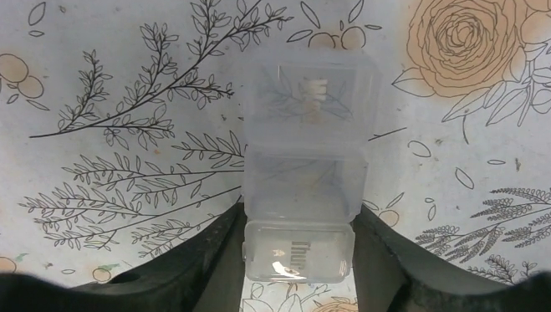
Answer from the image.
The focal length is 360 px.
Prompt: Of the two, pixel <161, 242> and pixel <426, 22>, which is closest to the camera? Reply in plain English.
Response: Pixel <426, 22> is in front.

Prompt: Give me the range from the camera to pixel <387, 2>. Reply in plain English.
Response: Pixel <387, 2> sits about 115 mm away.

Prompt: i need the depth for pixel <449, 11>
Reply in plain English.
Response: Estimated at 116 mm.

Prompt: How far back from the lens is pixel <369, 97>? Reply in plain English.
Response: Around 128 mm.

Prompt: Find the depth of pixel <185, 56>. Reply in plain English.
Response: The depth is 125 mm.

